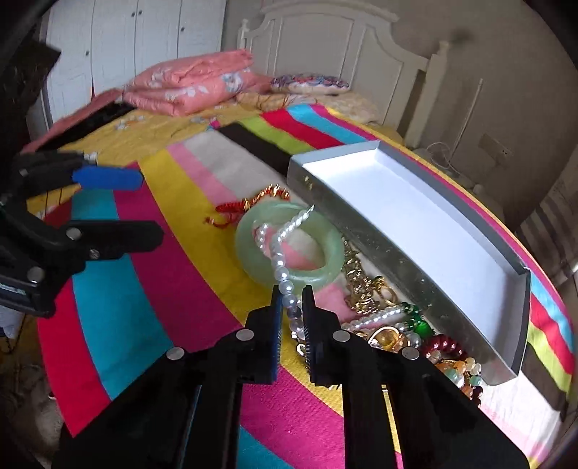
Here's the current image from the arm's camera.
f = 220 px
i need the depth for the box near [415, 217]
~220 mm.
Kindly provide the distance between the box near [415, 217] and the blanket near [173, 289].
~243 mm.
depth from camera for the blanket near [173, 289]
~136 mm.
Distance of the pearls near [285, 285] from the lens?
~116 mm.
